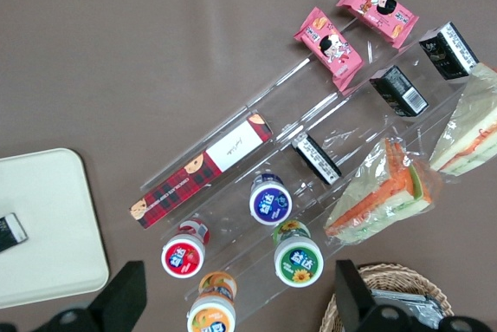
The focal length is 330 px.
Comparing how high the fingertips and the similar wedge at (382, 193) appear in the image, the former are lower.
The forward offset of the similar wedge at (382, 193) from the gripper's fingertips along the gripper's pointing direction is 21.2 cm.
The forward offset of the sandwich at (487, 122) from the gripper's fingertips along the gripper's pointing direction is 22.7 cm.
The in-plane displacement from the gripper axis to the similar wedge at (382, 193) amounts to 13.9 cm right and 2.2 cm down.
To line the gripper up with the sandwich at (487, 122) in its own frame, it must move 5.5 cm up.
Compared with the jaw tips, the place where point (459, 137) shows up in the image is higher.
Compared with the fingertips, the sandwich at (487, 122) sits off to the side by 25.9 cm right.
